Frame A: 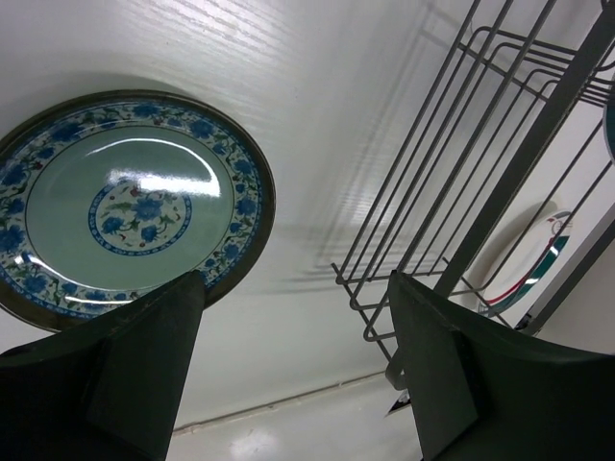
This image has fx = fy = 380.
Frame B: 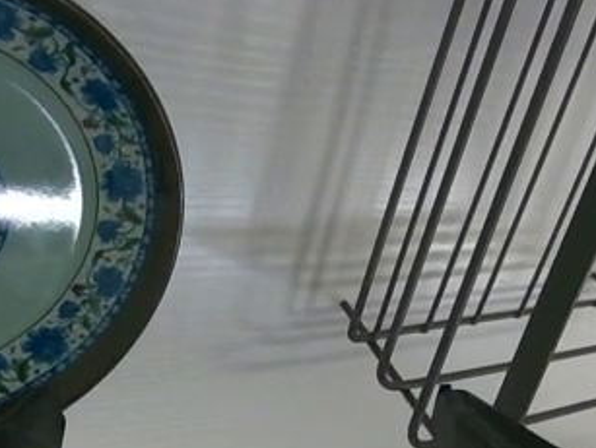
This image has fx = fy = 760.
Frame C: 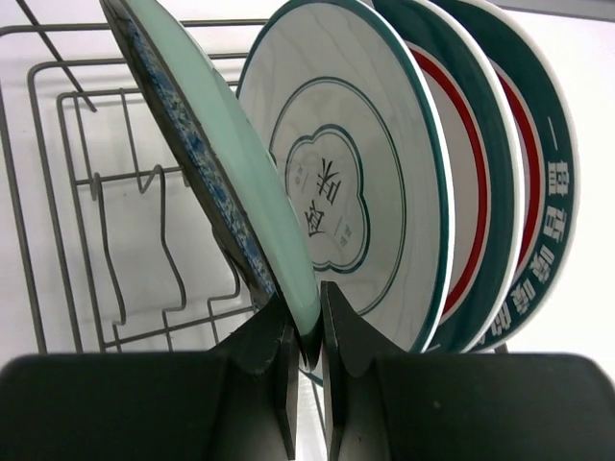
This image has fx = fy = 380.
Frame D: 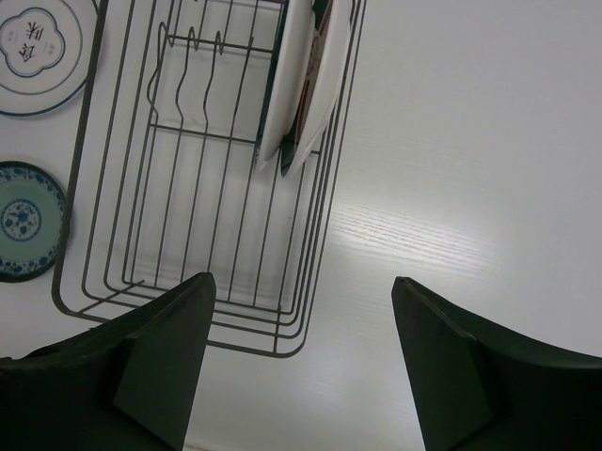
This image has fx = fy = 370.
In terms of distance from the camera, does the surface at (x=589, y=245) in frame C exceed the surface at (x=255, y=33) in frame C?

Yes

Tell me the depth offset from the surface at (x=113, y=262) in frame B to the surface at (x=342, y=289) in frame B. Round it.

Approximately 3 in.

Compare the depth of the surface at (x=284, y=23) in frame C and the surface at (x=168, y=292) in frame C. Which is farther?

The more distant is the surface at (x=168, y=292) in frame C.

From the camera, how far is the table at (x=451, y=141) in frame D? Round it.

Approximately 18 in.

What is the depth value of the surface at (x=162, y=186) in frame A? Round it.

Roughly 8 in from the viewpoint.

